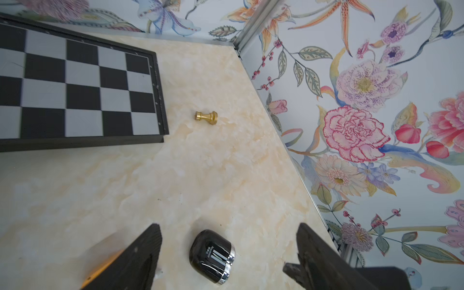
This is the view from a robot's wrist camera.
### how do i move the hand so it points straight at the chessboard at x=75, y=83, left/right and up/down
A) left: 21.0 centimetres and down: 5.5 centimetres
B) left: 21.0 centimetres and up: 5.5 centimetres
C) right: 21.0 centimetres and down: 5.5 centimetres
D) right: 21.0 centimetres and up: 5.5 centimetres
B

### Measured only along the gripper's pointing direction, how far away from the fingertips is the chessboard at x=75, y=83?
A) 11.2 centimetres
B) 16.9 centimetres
B

